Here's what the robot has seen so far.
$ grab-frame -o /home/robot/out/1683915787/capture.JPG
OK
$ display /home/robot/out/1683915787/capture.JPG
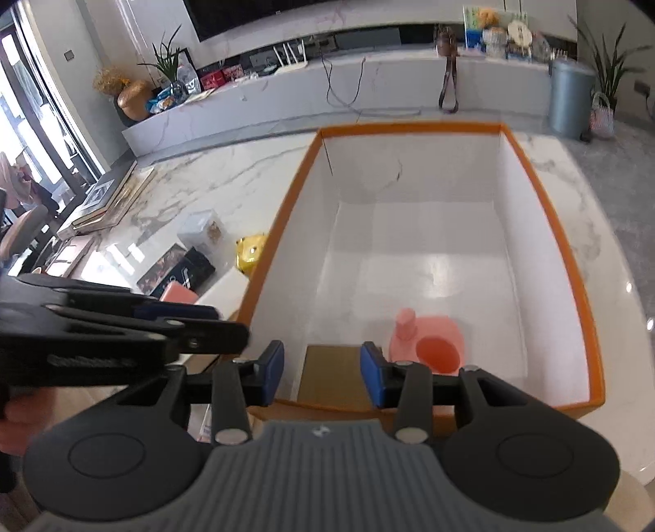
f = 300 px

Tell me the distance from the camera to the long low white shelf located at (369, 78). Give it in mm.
1384
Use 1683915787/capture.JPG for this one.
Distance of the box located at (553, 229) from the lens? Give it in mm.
172
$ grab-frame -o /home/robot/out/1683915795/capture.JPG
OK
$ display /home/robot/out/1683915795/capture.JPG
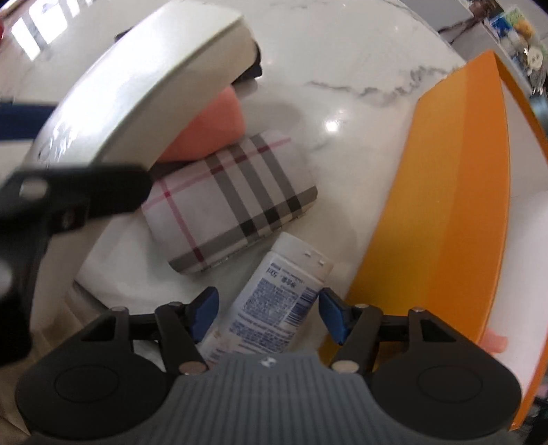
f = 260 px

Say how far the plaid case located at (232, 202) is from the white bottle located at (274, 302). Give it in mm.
62
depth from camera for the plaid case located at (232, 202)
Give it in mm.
149
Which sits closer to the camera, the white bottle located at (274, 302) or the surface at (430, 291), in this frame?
surface at (430, 291)
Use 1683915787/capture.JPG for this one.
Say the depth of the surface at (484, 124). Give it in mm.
267
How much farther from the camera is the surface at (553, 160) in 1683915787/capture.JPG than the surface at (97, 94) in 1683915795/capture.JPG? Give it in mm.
310
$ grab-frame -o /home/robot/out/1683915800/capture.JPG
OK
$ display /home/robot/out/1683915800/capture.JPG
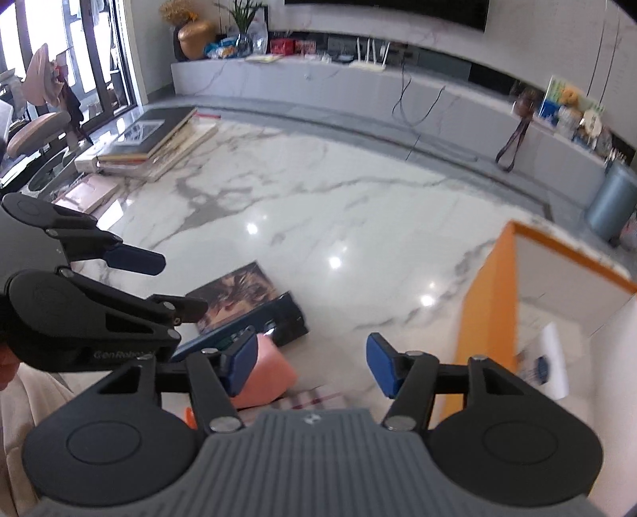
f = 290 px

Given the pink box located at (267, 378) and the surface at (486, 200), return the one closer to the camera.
pink box located at (267, 378)
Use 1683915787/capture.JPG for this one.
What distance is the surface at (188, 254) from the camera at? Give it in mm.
364
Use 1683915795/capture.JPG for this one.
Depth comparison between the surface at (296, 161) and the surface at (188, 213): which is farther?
surface at (296, 161)
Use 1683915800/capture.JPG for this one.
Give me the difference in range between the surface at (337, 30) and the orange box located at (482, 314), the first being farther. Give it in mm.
1181
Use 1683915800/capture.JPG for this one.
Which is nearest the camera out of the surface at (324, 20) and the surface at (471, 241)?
surface at (471, 241)
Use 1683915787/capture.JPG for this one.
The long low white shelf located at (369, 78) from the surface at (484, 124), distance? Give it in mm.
1425
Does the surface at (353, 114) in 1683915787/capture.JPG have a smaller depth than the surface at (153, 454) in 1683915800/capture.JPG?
no
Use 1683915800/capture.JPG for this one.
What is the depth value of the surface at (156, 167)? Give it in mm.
470
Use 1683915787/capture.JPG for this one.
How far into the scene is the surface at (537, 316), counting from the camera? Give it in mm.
202
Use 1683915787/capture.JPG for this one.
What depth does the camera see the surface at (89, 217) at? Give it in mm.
561
